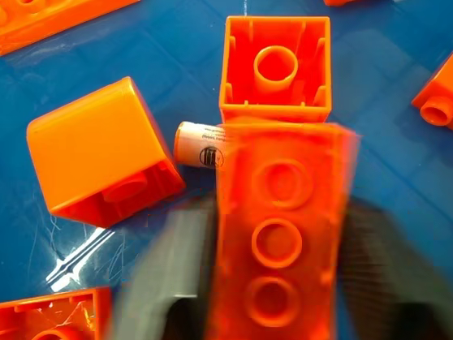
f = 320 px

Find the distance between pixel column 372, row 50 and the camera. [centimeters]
12.8 cm

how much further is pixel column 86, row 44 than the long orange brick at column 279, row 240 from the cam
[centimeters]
5.6 cm

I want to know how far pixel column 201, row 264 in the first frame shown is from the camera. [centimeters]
6.8 cm

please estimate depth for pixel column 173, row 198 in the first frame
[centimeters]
10.9 cm

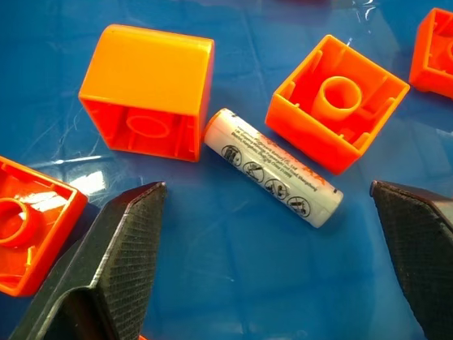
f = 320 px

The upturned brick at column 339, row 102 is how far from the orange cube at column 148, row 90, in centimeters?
6.7 cm

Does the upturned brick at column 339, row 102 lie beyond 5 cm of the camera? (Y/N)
Y

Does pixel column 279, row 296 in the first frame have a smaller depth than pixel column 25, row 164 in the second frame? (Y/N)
Y

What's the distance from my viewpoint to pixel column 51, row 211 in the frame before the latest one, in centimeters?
8.2 cm

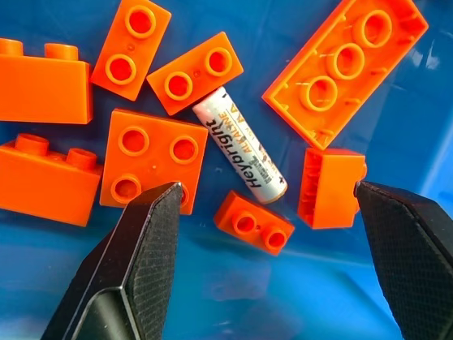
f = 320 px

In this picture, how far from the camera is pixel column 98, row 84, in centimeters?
10.3 cm

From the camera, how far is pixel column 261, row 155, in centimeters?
12.5 cm

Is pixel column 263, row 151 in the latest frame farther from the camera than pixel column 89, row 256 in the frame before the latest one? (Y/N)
Y

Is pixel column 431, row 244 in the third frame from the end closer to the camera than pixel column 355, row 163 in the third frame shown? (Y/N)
Y

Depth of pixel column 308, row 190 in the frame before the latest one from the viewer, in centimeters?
10.4 cm

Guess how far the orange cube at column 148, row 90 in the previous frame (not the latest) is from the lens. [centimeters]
8.9 cm

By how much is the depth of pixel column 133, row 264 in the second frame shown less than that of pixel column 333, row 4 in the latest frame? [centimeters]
5.3 cm

